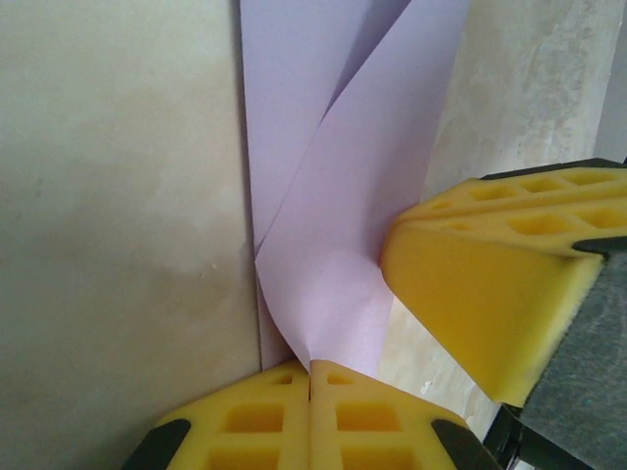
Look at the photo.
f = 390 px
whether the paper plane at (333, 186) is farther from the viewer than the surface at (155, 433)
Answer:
yep
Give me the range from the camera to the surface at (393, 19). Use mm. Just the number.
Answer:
90
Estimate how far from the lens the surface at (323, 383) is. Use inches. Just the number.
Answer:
3.0
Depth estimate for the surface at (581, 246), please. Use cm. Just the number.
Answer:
6.5
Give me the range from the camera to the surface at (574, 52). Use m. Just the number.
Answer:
0.257
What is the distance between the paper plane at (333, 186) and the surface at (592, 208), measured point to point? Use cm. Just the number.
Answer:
5.4
